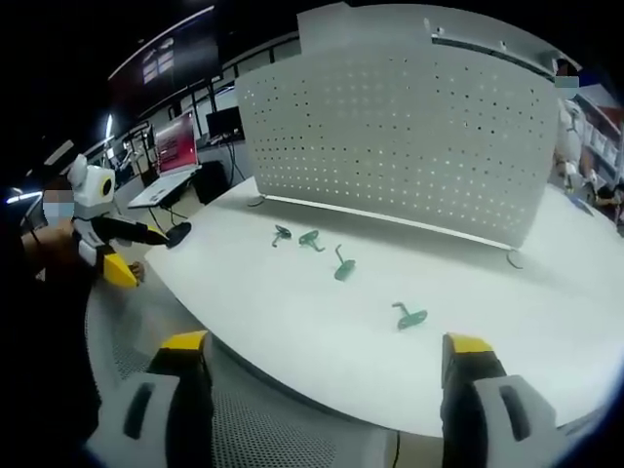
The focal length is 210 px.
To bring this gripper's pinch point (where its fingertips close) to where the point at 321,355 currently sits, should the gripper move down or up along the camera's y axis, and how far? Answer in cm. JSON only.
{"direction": "down", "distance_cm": 9.0}

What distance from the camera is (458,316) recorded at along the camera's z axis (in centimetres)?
23.8

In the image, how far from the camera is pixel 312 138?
408mm

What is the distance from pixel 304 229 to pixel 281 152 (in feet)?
0.67

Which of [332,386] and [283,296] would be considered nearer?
[332,386]

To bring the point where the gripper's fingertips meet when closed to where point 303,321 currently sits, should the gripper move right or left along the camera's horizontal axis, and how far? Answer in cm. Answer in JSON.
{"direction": "left", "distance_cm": 4.0}

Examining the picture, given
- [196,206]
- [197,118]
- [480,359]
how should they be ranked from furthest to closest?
[197,118] > [196,206] > [480,359]

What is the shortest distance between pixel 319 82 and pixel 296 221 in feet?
1.03

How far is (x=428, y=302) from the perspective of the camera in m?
0.27

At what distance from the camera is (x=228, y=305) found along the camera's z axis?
300 mm

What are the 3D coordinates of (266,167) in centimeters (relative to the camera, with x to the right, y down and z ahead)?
(-15.7, -19.6, 52.1)

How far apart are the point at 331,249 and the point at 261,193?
1.095 feet

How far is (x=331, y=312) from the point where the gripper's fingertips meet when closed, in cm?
15.9

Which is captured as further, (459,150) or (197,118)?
(197,118)

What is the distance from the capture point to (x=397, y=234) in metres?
0.40

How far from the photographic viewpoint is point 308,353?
0.762ft

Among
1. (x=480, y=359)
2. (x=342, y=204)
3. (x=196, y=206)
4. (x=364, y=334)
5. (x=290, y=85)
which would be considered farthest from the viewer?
(x=196, y=206)

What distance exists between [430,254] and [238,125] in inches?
122.95

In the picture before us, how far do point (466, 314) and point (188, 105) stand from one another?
6927 mm

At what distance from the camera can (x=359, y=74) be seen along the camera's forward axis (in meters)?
0.28

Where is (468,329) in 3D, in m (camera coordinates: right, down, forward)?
(0.202, 0.126, 0.218)

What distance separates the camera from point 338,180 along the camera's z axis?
0.44 m

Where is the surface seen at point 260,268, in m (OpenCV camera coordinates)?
(-0.117, 0.054, 0.364)

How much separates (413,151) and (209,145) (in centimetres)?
292.3

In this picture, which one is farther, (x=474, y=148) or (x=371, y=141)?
(x=371, y=141)

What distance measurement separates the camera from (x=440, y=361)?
195mm

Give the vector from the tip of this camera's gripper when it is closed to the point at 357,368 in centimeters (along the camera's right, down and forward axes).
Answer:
(2.8, 9.9, 8.3)
